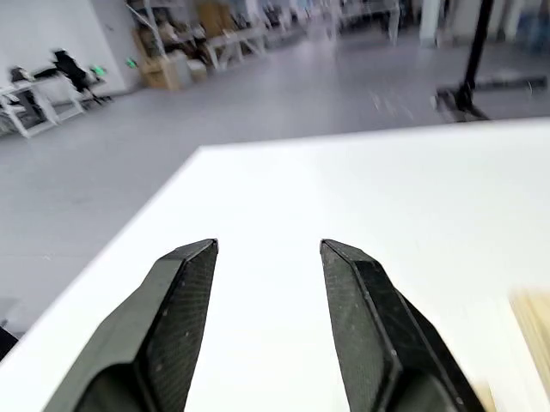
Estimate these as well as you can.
Please compare the spot at (531, 396) and the spot at (142, 310) and say which is nearer to the camera. The spot at (142, 310)
Compared with the spot at (369, 264), is the spot at (53, 321) farther from the camera? Yes
depth of the spot at (380, 301) 2.4 in
Could you tell me how far apart the spot at (369, 264) and the spot at (519, 318) really are? 9.0 in
Give the depth of the spot at (519, 318) relative to the camera. 8.2 in
